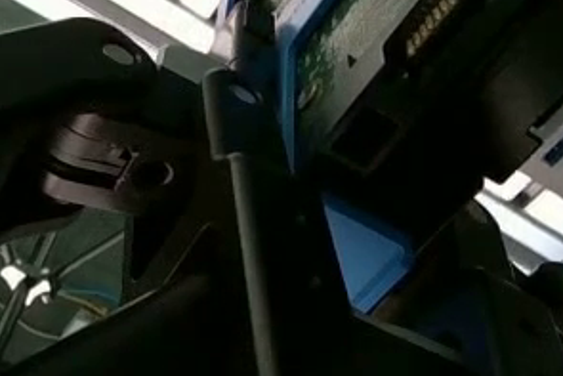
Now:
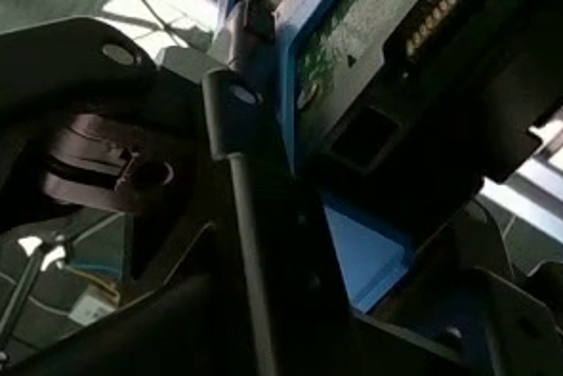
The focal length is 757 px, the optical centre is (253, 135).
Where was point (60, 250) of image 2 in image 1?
[44, 285]
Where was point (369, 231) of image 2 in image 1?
moved
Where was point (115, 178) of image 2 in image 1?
on the gripper
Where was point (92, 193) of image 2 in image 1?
on the gripper
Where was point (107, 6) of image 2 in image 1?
hidden
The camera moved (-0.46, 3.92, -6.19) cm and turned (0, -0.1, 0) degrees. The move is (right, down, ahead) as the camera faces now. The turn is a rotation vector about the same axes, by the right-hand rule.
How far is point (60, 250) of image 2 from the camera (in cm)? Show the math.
Same point in image 1: (44, 285)
Lens distortion: small
Corrected for the turn = (44, 285) rotated by (0, 0.1, 0) degrees = (45, 285)
Shift in y = 285 − 250 = 35 px
Pixels from centre = 285 − 135 = 150 px
Depth = (focal length × move down − pixels from centre × move ahead) ÷ shift = (757 × 3.92 − 150 × (-6.19)) ÷ 35 = (2967.44 − (-928.5)) ÷ 35 = 3895.94 ÷ 35 = 111.3 cm
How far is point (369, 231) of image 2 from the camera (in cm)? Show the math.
Same point in image 1: it moved, so can't triangulate
Estimated depth ≈ 12.2 cm
